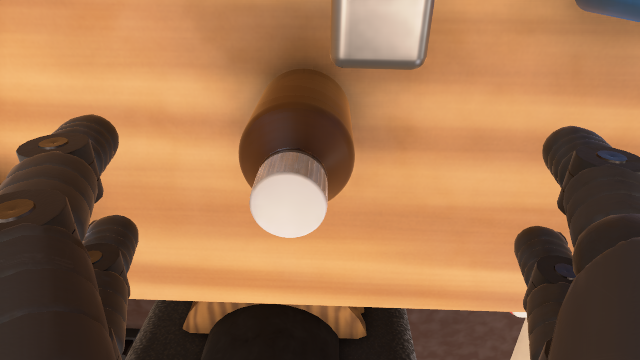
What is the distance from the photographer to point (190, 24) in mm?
197

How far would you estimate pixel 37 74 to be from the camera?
21.1 cm

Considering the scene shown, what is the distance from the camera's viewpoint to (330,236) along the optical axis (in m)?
0.256

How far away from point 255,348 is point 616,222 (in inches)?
30.97

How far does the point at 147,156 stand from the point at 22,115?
0.069m

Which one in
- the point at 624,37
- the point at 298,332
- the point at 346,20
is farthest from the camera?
the point at 298,332

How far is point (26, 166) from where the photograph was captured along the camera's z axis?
3.59 inches

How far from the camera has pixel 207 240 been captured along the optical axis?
0.260 meters

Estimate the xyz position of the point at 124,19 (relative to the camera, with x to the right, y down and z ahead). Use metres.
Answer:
(-0.095, -0.078, 0.197)

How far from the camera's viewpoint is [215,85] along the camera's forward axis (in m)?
0.212

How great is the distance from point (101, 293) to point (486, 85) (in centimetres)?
19.1

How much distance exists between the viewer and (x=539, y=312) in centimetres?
10.9

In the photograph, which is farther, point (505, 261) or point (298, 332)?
point (298, 332)

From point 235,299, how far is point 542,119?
0.222 meters

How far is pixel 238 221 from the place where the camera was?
25.2 centimetres

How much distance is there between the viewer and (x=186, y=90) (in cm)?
21.3

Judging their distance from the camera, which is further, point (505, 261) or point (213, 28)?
point (505, 261)

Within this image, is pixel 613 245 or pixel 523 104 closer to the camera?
pixel 613 245

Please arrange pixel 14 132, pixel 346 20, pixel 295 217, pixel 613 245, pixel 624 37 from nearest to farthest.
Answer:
pixel 613 245, pixel 346 20, pixel 295 217, pixel 624 37, pixel 14 132

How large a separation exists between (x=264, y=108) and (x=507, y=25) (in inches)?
4.94

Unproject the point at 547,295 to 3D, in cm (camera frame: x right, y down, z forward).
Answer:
(6.3, 3.2, 11.2)

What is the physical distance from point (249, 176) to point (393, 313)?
0.915 meters

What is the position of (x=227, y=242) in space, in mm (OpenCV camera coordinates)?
(-59, 40, 260)
